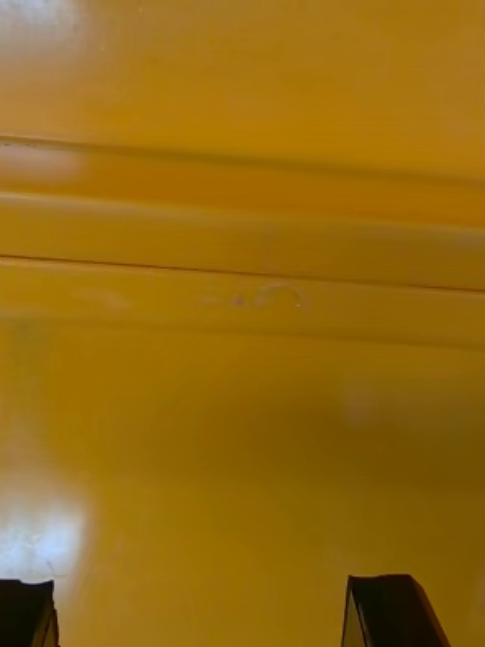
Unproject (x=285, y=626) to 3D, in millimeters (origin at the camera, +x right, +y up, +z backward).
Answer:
(18, -125, -271)

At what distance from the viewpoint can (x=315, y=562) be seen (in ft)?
0.855

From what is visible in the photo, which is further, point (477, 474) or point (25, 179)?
point (477, 474)

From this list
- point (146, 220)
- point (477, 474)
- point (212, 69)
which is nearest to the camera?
point (146, 220)

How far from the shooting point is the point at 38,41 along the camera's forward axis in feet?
0.607

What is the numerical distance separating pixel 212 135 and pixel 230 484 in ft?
0.417

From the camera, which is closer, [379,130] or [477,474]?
[379,130]

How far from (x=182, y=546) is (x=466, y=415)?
118 millimetres

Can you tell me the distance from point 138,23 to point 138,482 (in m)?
0.158

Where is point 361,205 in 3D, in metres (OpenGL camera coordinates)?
(0.030, 0.031, -0.167)

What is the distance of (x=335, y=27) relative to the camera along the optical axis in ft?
0.632

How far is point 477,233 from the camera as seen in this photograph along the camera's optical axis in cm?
15.2

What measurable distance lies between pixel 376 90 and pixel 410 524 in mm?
164

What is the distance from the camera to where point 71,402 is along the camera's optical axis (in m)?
0.226

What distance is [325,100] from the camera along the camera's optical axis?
20.0cm

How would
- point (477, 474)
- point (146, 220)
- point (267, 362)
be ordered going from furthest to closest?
1. point (477, 474)
2. point (267, 362)
3. point (146, 220)

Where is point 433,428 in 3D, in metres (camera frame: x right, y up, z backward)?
(0.071, -0.039, -0.245)

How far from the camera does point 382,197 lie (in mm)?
188

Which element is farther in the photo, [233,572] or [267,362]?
[233,572]

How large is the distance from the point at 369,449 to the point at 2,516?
0.459 ft

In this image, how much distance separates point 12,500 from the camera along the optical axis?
0.238m

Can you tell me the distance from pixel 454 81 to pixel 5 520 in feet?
0.721

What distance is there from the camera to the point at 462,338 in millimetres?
162
